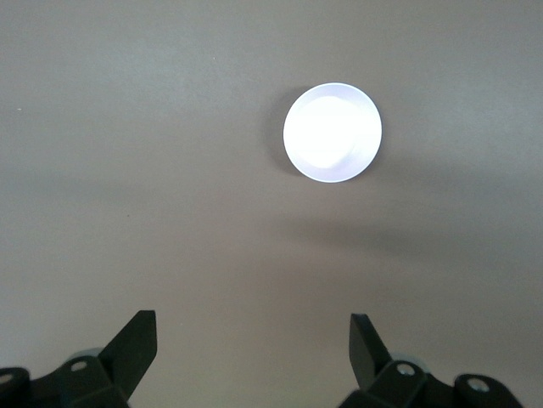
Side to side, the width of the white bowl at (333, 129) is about 126 mm.
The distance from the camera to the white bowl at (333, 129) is 435 mm.
